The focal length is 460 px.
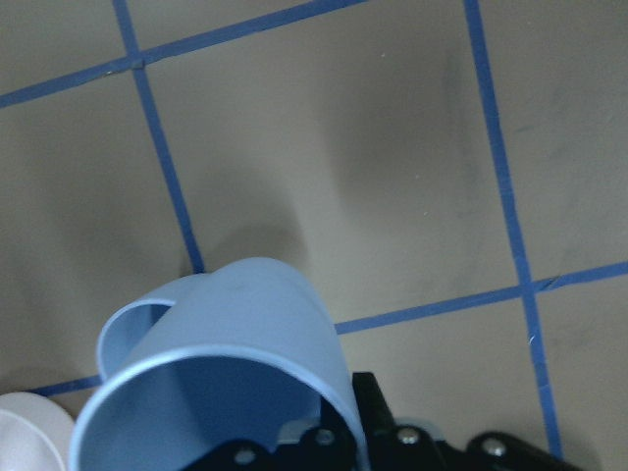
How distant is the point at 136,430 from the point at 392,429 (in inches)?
3.78

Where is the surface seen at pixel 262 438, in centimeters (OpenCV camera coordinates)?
(-2.2, 8.2, 18.5)

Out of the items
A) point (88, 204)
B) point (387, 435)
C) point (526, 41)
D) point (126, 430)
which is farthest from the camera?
point (88, 204)

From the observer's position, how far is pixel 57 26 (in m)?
0.332

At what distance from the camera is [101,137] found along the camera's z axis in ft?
1.134

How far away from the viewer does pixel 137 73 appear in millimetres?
335

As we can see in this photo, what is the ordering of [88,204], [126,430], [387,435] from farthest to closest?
1. [88,204]
2. [126,430]
3. [387,435]

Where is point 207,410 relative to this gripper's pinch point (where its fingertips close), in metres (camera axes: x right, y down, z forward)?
(-0.057, 0.015, 0.029)

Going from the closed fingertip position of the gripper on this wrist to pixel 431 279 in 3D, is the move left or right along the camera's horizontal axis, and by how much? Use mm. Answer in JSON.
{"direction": "right", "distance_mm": 76}

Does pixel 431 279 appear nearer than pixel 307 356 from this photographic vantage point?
No

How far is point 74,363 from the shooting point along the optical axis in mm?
384

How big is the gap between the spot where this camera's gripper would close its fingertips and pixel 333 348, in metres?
0.018

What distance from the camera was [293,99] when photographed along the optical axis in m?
0.330

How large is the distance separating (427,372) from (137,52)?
32.8 centimetres

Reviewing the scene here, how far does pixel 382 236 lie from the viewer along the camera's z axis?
34.5 cm

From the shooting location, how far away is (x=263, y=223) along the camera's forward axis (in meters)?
0.350

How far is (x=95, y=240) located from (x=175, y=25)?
0.175 metres

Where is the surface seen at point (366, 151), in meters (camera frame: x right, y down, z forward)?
(0.037, -0.061, 0.334)

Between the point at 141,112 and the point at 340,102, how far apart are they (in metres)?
0.148

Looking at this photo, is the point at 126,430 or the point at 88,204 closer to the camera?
the point at 126,430

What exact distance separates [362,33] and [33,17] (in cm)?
24.0

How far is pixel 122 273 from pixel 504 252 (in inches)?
11.72

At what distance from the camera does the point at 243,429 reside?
0.188 meters

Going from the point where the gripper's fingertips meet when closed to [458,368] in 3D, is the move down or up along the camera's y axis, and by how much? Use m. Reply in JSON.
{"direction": "down", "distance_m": 0.048}

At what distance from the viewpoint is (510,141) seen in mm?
325

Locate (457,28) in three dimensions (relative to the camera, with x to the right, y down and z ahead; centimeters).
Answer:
(9.7, -14.2, 31.3)

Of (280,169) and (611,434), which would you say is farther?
(611,434)
